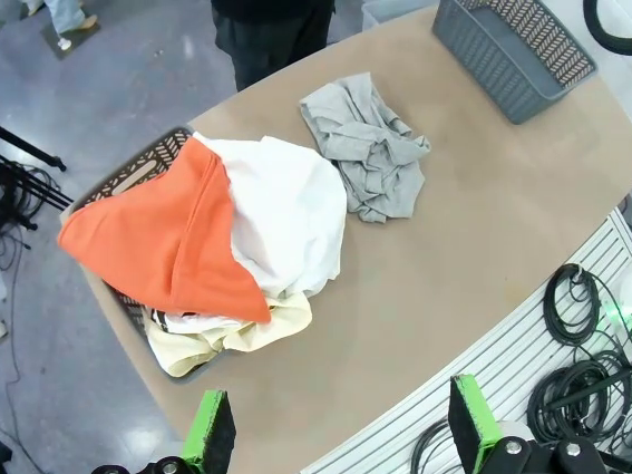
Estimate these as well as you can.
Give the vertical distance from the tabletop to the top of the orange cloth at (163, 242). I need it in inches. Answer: 7.9 inches
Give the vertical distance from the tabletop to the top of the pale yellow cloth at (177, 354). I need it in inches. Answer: 5.9 inches
